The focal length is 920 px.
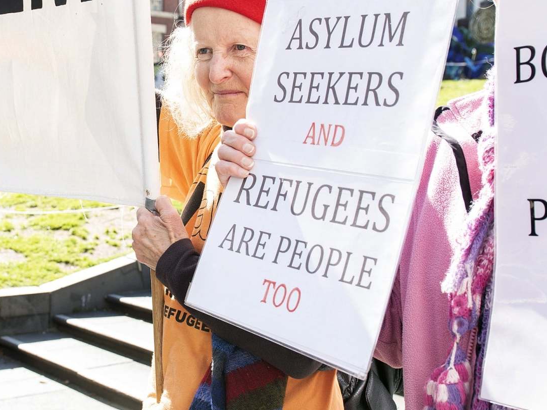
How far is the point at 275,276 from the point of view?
5.03 feet

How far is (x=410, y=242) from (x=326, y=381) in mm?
468

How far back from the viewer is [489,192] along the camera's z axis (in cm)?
139

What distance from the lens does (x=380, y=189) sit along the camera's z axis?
1.42 meters

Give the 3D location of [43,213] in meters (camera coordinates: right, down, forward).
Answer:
(-2.55, 0.09, 10.04)

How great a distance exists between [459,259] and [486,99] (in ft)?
0.87

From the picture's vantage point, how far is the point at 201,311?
1.68 m

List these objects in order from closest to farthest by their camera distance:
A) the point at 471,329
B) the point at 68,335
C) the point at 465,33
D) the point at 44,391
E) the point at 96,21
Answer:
the point at 471,329 → the point at 96,21 → the point at 44,391 → the point at 68,335 → the point at 465,33

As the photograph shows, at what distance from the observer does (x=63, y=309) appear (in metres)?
7.30

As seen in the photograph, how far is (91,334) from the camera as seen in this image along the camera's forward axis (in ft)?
22.3

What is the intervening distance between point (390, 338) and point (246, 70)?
640 mm

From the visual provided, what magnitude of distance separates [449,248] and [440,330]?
0.13 metres

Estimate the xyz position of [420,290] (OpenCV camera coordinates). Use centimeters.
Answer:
(23, 13, 147)

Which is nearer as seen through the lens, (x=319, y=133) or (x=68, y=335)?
(x=319, y=133)

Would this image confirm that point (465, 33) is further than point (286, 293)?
Yes

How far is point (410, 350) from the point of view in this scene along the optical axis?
1.48 meters

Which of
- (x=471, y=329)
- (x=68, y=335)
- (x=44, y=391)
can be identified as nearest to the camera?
(x=471, y=329)

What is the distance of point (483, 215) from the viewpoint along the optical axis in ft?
4.54

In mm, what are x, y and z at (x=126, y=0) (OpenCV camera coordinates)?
(-279, -387, 1726)

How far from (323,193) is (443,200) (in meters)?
0.19

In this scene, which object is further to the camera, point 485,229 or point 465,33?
point 465,33

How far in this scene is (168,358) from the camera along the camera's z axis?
196cm

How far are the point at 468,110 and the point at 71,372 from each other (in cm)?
500
